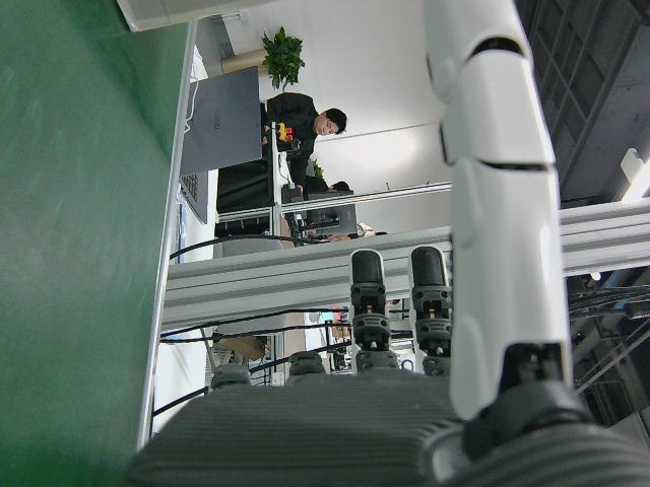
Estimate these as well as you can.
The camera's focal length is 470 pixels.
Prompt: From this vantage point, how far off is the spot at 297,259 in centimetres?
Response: 47.7 cm

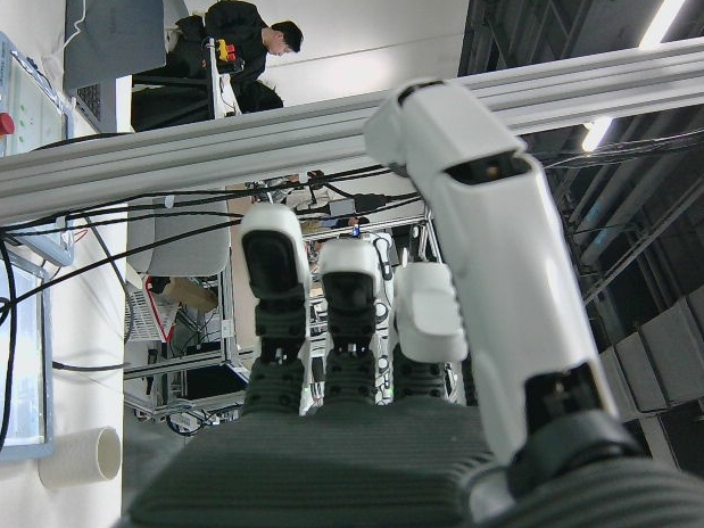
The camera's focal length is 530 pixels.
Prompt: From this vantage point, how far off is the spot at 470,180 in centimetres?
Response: 10.9 cm

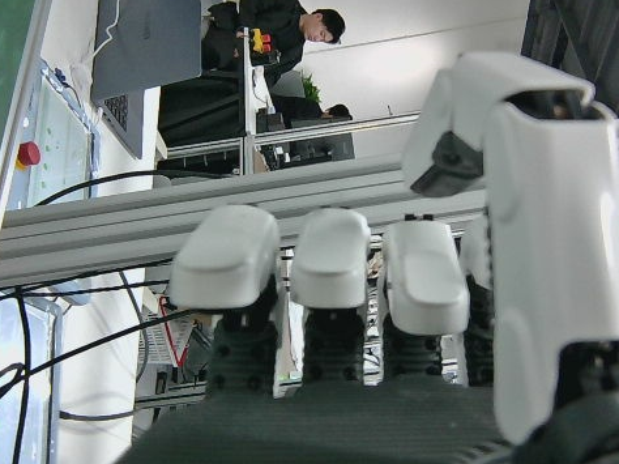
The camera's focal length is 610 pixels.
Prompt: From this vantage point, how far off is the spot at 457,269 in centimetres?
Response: 18.2 cm

